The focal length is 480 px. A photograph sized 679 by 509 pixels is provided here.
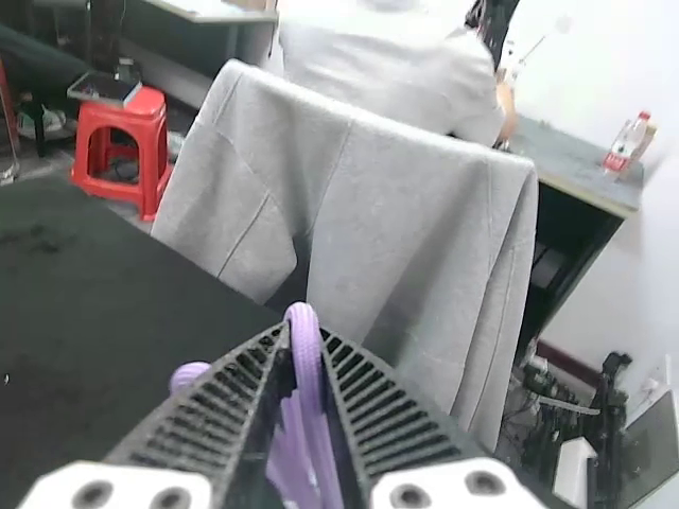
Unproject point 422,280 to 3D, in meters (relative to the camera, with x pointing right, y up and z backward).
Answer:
(0.141, -0.048, -0.747)

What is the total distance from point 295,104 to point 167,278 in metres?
0.280

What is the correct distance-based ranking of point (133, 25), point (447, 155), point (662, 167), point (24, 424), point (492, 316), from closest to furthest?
point (24, 424) → point (447, 155) → point (492, 316) → point (662, 167) → point (133, 25)

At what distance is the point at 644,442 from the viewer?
123.4 cm

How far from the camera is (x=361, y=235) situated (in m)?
0.693

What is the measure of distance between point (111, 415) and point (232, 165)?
373 millimetres

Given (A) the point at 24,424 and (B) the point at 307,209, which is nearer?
(A) the point at 24,424

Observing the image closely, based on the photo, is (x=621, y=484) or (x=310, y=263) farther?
(x=621, y=484)

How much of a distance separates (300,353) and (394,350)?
2.377 feet

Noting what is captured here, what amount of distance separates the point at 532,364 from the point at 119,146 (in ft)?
6.010

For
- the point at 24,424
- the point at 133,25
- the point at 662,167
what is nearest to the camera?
the point at 24,424

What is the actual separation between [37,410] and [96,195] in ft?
4.960

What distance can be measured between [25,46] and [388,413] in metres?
2.128

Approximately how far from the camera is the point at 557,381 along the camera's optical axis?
5.739ft

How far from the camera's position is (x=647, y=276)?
161.5 cm

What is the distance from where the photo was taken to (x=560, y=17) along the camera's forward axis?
1666 millimetres

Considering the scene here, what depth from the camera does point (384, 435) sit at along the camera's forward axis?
94 millimetres

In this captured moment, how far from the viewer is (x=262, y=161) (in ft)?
2.239

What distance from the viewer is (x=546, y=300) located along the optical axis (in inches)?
75.11

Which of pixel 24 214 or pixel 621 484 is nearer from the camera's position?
pixel 24 214

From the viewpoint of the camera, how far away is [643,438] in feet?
4.103

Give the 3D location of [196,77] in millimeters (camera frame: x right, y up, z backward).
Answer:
(-685, 868, -2431)

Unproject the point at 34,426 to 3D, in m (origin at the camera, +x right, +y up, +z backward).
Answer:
(-0.263, -0.157, -0.425)
